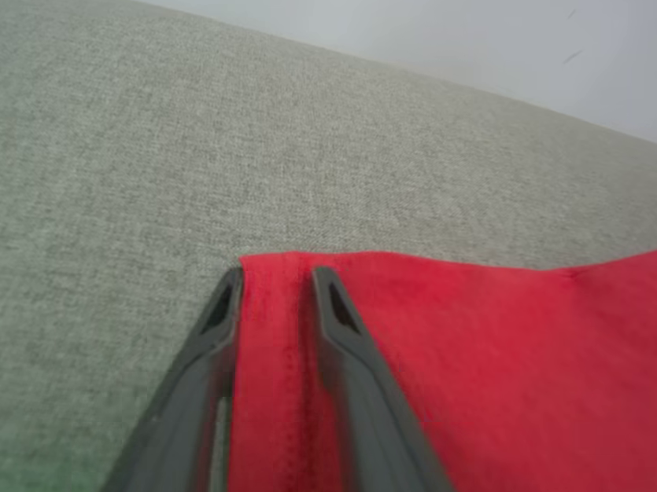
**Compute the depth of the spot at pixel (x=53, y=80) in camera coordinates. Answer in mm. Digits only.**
114

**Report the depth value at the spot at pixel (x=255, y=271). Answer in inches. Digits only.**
3.9

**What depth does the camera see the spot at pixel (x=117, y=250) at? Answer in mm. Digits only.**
85

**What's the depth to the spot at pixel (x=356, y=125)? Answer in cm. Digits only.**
16.0

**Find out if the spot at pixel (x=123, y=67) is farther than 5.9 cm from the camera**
Yes.

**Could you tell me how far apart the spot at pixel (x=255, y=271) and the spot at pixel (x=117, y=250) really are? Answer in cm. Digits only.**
3.4

